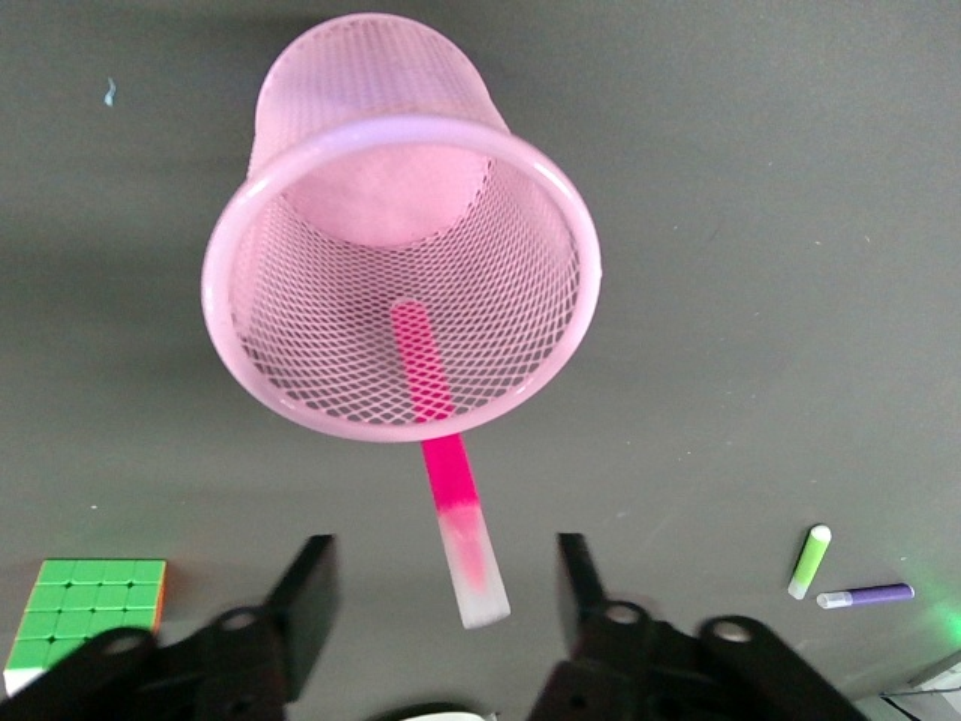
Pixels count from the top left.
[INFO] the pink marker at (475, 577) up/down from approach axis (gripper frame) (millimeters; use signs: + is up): +3
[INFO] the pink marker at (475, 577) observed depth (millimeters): 164
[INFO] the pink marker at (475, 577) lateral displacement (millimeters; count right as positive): +8
